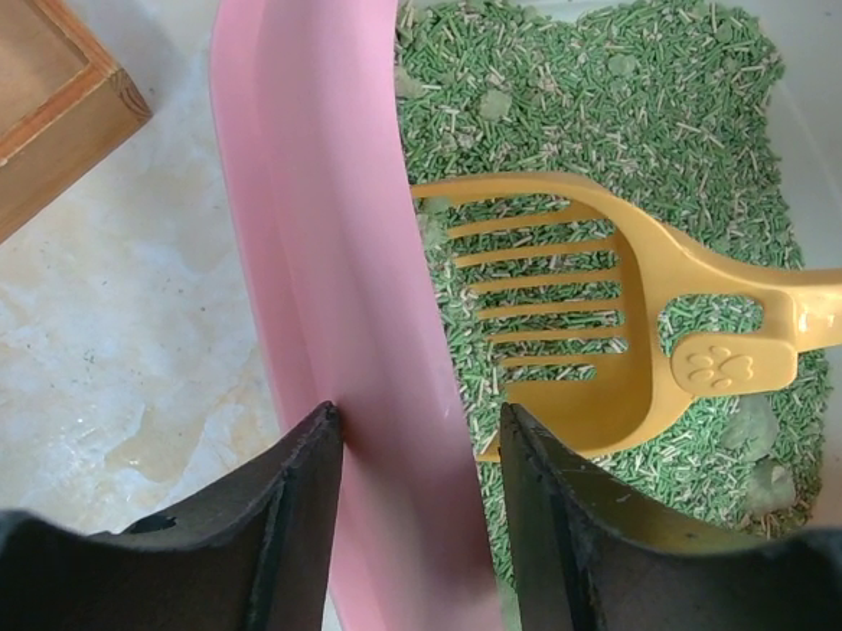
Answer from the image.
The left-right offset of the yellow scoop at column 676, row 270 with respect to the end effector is 0.065 m right.
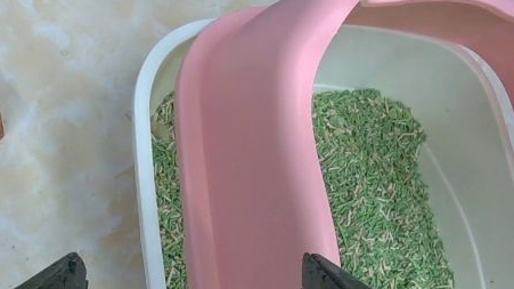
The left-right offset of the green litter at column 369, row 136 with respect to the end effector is 0.141 m right.
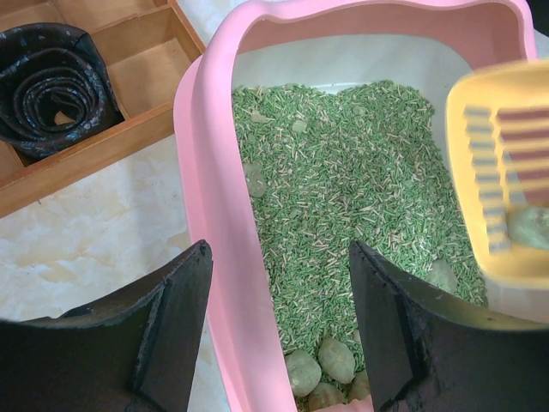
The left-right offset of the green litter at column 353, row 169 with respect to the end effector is 0.066 m right.
